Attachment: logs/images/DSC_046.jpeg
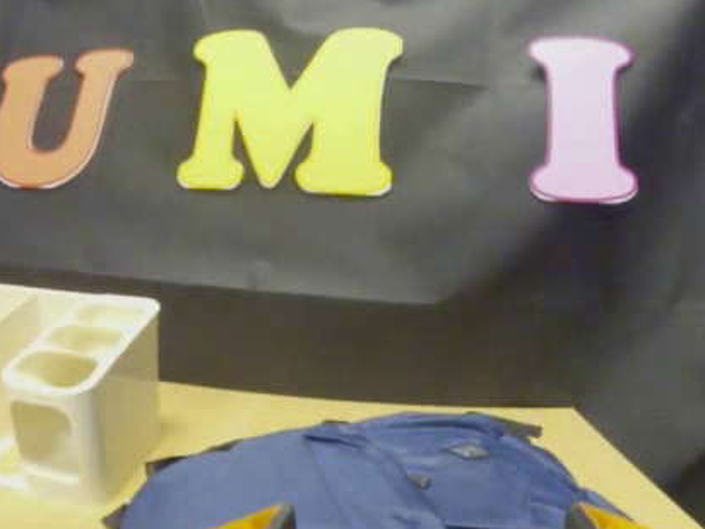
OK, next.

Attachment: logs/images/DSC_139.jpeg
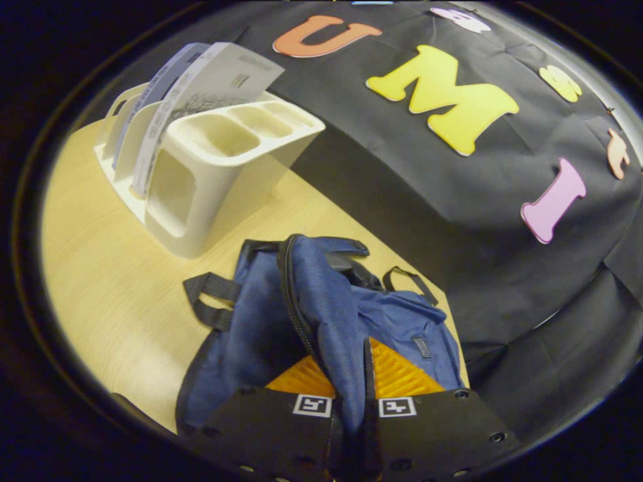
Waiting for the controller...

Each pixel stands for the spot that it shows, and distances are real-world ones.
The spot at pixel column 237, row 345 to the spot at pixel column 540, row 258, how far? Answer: They're about 784 millimeters apart.
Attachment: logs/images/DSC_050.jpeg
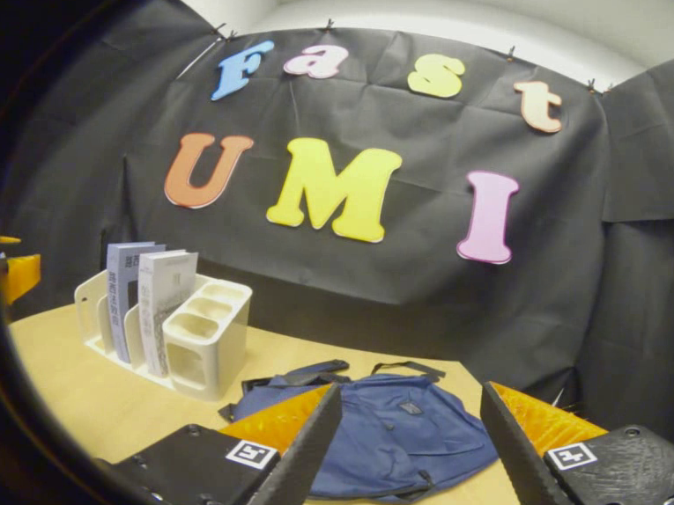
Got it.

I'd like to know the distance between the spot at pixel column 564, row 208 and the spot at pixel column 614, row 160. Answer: Around 291 millimeters, point to point.
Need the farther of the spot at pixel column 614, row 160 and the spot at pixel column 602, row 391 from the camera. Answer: The spot at pixel column 614, row 160.
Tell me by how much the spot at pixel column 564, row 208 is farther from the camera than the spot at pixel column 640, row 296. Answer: About 249 millimeters.
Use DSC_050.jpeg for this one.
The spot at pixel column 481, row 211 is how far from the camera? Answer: The depth is 717 millimeters.
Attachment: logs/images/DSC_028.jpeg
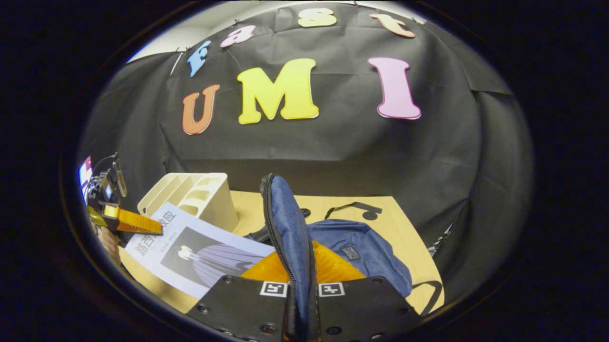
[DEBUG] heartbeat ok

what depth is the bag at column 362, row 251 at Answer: The depth is 311 millimeters.
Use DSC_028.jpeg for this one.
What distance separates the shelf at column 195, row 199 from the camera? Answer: I'd estimate 355 millimeters.
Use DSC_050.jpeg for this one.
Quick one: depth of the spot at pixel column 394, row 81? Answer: 816 millimeters or so.
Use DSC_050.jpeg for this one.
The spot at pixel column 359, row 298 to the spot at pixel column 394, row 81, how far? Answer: Roughly 813 millimeters.
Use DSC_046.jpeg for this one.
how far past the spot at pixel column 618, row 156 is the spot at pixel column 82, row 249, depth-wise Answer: Roughly 152 millimeters.
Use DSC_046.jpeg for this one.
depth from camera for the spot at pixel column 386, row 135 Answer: It's 819 millimeters away.
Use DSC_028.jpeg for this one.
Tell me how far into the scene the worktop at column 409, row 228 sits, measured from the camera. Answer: It's 398 millimeters away.
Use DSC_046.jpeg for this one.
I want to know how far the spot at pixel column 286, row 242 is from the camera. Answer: Around 840 millimeters.
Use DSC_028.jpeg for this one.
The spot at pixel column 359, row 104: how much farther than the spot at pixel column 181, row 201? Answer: Close to 117 millimeters.
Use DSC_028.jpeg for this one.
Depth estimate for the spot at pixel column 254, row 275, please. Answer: Somewhere near 81 millimeters.
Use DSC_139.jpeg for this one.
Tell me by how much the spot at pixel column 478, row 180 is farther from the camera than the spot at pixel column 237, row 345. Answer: That's about 287 millimeters.
